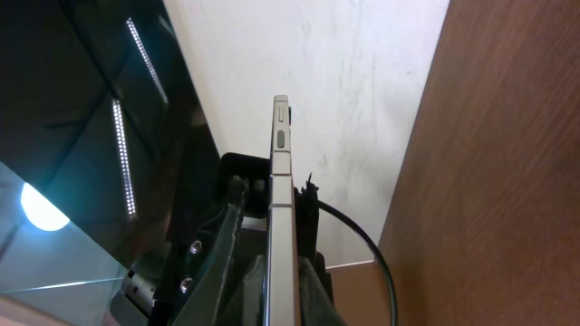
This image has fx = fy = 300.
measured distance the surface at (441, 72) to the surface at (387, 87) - 85 mm
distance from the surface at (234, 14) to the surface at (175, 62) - 134 mm
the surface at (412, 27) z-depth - 428 mm
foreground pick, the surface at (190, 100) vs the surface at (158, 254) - the surface at (158, 254)
